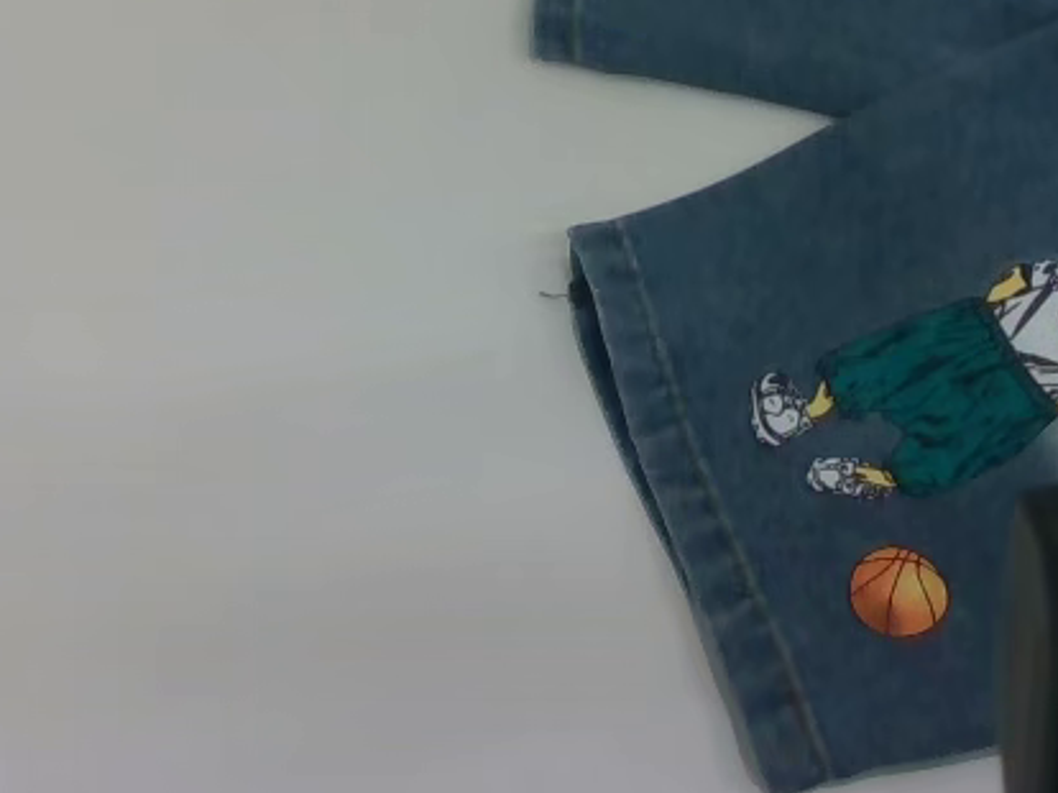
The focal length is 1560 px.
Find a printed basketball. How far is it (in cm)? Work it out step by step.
Location: (898, 592)
Edge pixels: (852, 592), (946, 592)
Span in pixels = 946 - 852 = 94 px
True span ≈ 2.7 cm
Depth = focal length × true span / span in pixels = 1560 × 2.7 / 94 = 44.8 cm
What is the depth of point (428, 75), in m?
0.556
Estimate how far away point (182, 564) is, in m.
0.445
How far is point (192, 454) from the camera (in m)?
0.464
